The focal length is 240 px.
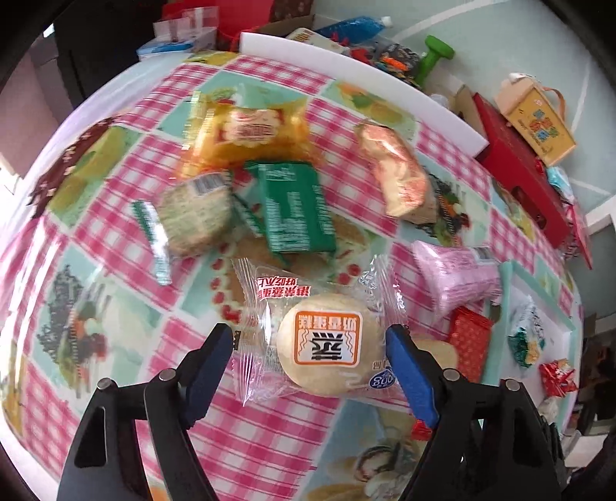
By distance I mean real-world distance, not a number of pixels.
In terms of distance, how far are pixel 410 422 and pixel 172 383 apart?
0.167 meters

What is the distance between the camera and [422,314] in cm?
16.8

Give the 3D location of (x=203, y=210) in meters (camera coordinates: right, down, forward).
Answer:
(-0.064, -0.034, 0.134)

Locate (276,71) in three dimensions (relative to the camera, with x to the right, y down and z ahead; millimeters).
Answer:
(-37, -231, 211)

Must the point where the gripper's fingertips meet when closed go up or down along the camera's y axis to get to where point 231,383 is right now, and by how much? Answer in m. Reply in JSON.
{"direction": "down", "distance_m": 0.037}

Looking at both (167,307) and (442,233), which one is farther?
(442,233)

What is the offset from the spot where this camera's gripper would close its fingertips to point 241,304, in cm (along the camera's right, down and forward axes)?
(-4.0, -1.0, 1.2)

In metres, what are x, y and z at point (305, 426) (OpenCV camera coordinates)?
(-0.001, 0.103, 0.127)

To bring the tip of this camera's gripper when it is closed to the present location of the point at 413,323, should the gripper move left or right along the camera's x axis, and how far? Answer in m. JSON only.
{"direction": "right", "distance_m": 0.081}

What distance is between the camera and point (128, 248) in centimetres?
13.4

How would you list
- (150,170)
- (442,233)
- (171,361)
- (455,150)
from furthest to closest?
1. (455,150)
2. (442,233)
3. (150,170)
4. (171,361)

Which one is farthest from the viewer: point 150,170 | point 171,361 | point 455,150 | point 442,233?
point 455,150

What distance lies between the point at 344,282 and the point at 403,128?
19.8 cm

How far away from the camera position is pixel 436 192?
0.688 feet

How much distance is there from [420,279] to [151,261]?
20.3 centimetres

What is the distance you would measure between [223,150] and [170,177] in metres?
0.055

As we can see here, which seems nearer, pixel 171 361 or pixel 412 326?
pixel 171 361

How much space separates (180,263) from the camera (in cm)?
14.1

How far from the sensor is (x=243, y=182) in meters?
0.168

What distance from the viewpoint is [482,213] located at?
219 mm

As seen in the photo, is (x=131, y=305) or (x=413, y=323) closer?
(x=131, y=305)

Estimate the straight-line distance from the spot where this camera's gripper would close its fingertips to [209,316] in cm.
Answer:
6.0

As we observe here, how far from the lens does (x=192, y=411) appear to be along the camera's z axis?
0.200 feet

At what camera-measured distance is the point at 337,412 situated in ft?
0.437

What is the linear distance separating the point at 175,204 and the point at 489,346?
282 mm

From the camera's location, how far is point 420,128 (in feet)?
0.757

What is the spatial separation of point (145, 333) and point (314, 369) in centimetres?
10.9
